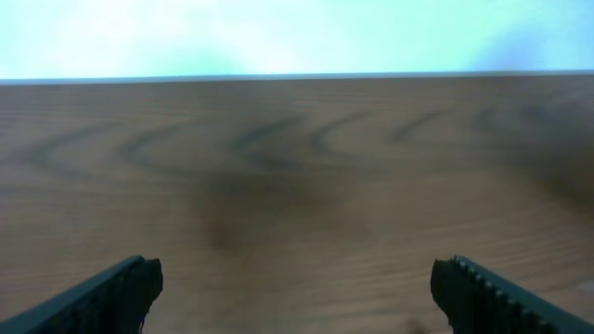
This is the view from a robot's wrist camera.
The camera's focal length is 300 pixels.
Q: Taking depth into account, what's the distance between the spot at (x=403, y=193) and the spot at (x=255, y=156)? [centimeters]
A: 17.1 cm.
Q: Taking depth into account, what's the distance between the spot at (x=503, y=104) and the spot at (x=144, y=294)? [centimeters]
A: 50.8 cm.
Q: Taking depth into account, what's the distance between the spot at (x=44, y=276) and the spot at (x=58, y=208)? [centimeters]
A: 6.1 cm.
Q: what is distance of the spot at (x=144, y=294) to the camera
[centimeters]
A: 8.3 cm.
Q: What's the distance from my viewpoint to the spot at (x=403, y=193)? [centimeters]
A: 34.1 cm.
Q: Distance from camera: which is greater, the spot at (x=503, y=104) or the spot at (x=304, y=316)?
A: The spot at (x=503, y=104).
